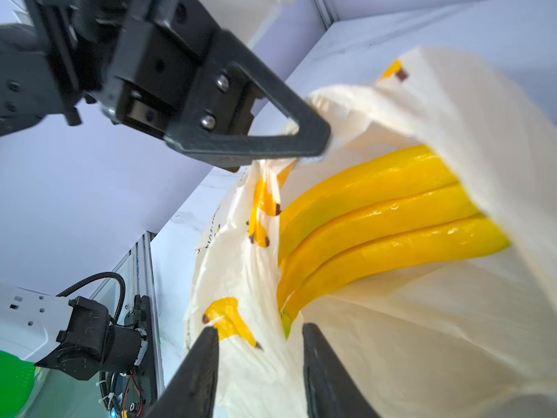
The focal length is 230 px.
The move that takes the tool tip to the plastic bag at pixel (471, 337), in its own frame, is 17 centimetres right, 9 centimetres down and 6 centimetres forward.
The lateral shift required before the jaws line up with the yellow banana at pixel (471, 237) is 17 centimetres right.
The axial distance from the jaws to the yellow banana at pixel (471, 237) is 9 centimetres.
